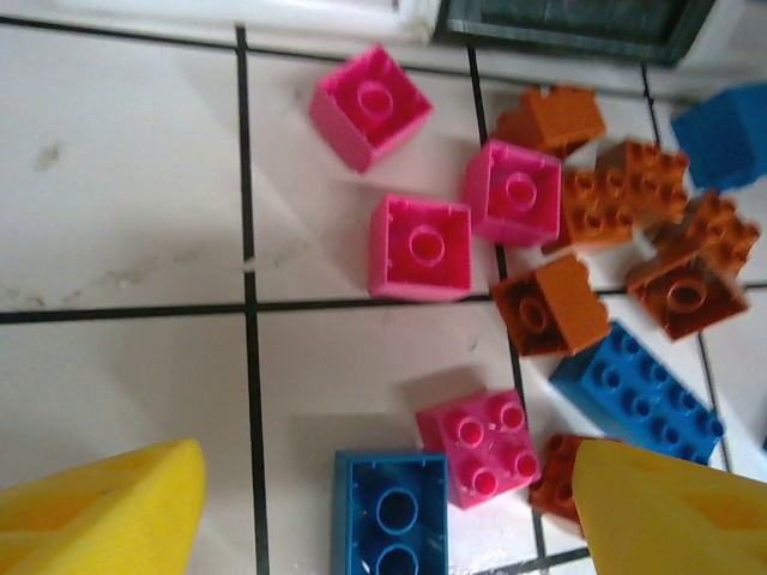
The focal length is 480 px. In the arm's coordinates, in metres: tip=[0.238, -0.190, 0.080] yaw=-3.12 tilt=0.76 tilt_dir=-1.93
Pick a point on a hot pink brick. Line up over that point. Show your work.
Hot pink brick: pixel (512, 185)
Going straight down, the gripper lands at: (316, 438)
Error right in the image ≈ 0.067 m
Error up in the image ≈ 0.093 m
Image right, in the arm's axes = (cos(yaw), sin(yaw)) = (cos(-3.12), sin(-3.12)) = (-1.000, -0.022)
Image up, in the arm's axes = (-sin(yaw), cos(yaw)) = (0.022, -1.000)
Move = error right × image right + error up × image up = 0.067 × (-1.000, -0.022) + 0.093 × (0.022, -1.000) = (-0.065, -0.094) m
Goal = tip + move = (0.238, -0.190) + (-0.065, -0.094) = (0.173, -0.284) m
Length of the move = √((-0.065)² + (-0.094)²) = 0.114 m
Lined up before the move (within 0.02 m)? 0.114 ≥ 0.02, so no
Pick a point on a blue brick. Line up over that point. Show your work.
Blue brick: pixel (390, 496)
Going straight down, the gripper lands at: (316, 438)
Error right in the image ≈ 0.020 m
Error up in the image ≈ -0.016 m
Image right, in the arm's axes = (cos(yaw), sin(yaw)) = (cos(-3.12), sin(-3.12)) = (-1.000, -0.022)
Image up, in the arm's axes = (-sin(yaw), cos(yaw)) = (0.022, -1.000)
Move = error right × image right + error up × image up = 0.020 × (-1.000, -0.022) + (-0.016) × (0.022, -1.000) = (-0.020, 0.016) m
Goal = tip + move = (0.238, -0.190) + (-0.020, 0.016) = (0.218, -0.174) m
Length of the move = √((-0.020)² + 0.016²) = 0.026 m
Lined up before the move (within 0.02 m)? 0.026 ≥ 0.02, so no
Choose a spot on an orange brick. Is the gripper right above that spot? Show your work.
Orange brick: pixel (549, 308)
Going straight down, the gripper lands at: (316, 438)
Error right in the image ≈ 0.077 m
Error up in the image ≈ 0.045 m
Image right, in the arm's axes = (cos(yaw), sin(yaw)) = (cos(-3.12), sin(-3.12)) = (-1.000, -0.022)
Image up, in the arm's axes = (-sin(yaw), cos(yaw)) = (0.022, -1.000)
Move = error right × image right + error up × image up = 0.077 × (-1.000, -0.022) + 0.045 × (0.022, -1.000) = (-0.076, -0.047) m
Goal = tip + move = (0.238, -0.190) + (-0.076, -0.047) = (0.162, -0.237) m
Length of the move = √((-0.076)² + (-0.047)²) = 0.089 m
Lined up (within 0.02 m)? 0.089 ≥ 0.02, so no
